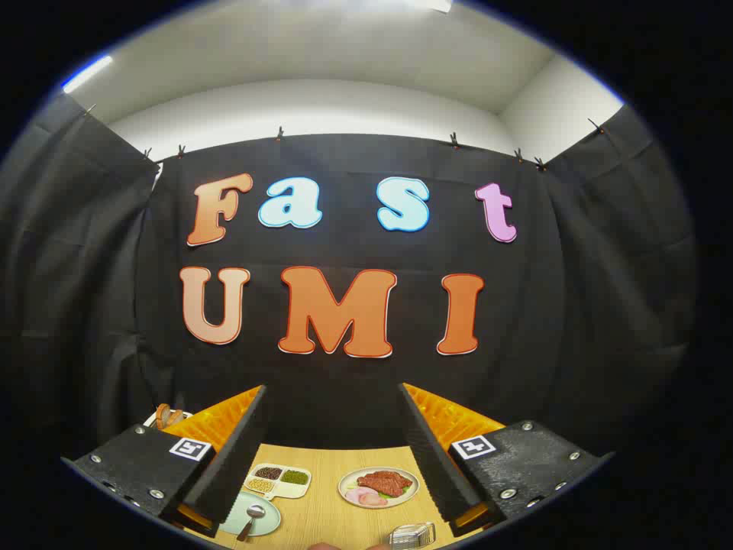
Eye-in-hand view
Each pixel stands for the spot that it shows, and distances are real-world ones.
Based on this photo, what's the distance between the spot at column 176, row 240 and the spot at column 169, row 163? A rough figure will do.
approximately 51 cm
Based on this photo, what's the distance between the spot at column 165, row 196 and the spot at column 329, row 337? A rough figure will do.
approximately 97 cm
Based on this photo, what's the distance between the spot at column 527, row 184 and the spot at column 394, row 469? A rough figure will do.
approximately 129 cm
